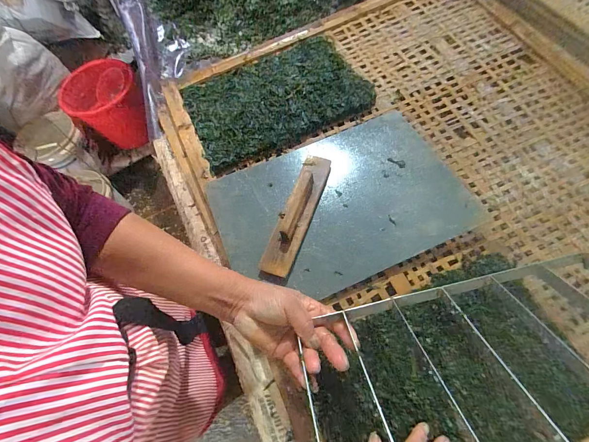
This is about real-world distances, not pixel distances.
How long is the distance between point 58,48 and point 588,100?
2088 mm

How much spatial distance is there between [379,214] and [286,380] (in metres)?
0.297

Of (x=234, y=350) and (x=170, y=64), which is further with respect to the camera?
(x=170, y=64)

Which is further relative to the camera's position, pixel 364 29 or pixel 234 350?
pixel 364 29

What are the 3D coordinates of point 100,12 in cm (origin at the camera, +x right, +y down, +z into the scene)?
(-93.5, -100.1, 142.5)

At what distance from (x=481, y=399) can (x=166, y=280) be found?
1.407 ft

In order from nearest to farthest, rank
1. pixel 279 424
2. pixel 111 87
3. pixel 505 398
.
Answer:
pixel 505 398 → pixel 279 424 → pixel 111 87

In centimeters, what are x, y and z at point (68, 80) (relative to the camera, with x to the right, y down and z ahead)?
(-107.1, -66.4, 140.1)

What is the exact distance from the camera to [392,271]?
48.4cm

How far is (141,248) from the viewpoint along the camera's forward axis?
0.329m

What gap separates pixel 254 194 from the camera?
21.32 inches

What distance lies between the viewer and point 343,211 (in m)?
0.512

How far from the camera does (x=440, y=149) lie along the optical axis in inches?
22.59

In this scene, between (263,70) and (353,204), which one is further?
(263,70)

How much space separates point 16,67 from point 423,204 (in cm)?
162.6

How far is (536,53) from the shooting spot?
25.68 inches

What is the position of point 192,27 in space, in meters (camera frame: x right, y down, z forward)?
(-0.299, -0.565, 0.867)

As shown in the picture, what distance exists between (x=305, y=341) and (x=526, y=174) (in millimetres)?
519

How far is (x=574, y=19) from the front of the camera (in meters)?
0.657

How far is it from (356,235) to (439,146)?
0.261 m

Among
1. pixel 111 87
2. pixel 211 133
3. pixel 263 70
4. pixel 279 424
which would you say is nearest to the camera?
pixel 279 424

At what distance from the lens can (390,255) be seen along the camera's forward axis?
0.472 metres

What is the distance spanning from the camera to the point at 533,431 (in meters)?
0.373
